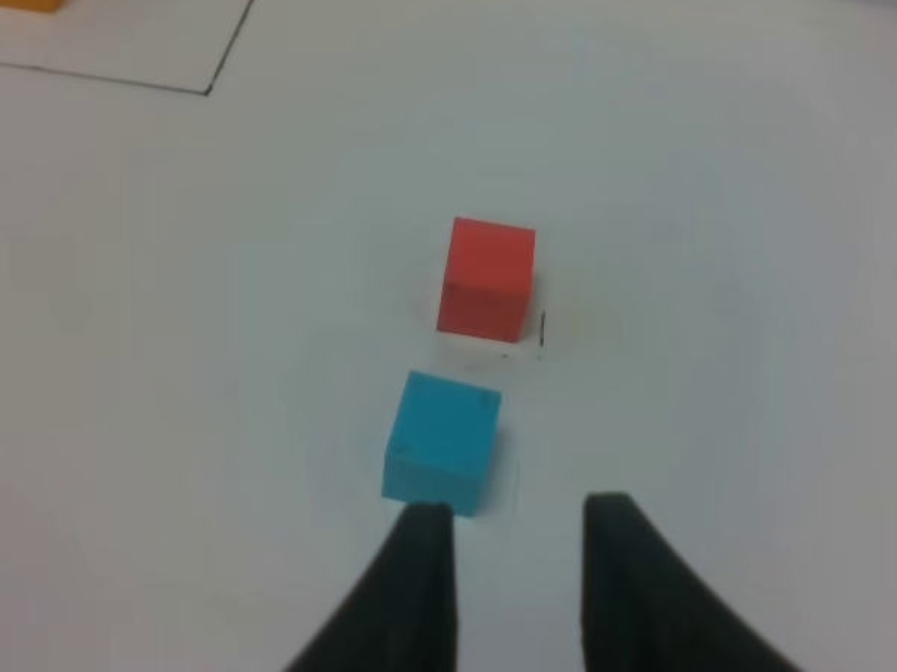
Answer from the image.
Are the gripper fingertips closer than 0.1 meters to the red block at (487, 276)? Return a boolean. false
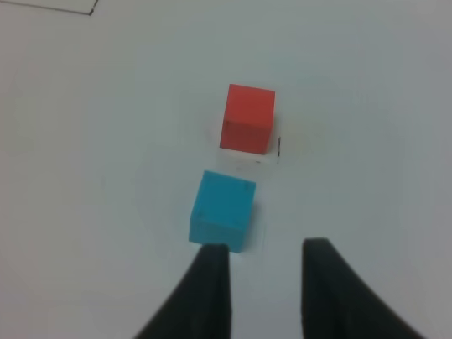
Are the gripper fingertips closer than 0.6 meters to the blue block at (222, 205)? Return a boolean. true
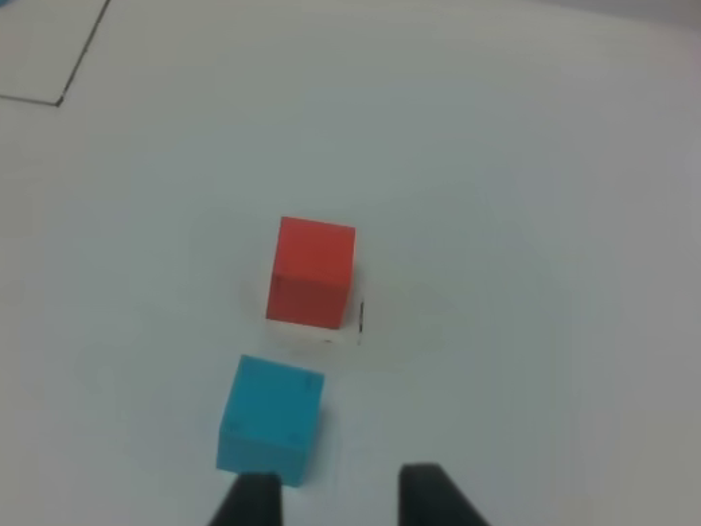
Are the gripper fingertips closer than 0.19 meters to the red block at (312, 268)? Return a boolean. false
